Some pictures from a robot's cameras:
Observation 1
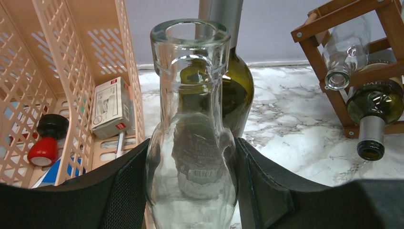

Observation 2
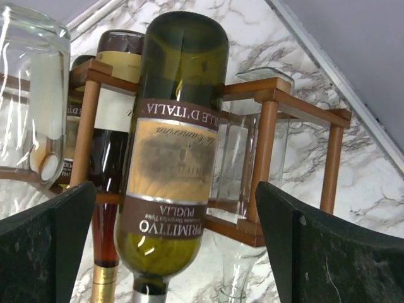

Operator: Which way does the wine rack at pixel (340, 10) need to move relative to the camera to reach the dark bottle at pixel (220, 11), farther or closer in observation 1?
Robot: closer
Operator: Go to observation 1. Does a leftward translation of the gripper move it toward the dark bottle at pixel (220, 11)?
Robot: no
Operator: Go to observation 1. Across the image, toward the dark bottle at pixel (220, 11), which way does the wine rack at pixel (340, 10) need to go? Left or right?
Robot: left
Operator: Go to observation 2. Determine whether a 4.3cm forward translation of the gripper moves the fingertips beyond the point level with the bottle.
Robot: no
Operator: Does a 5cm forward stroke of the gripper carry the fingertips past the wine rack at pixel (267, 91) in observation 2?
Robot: no
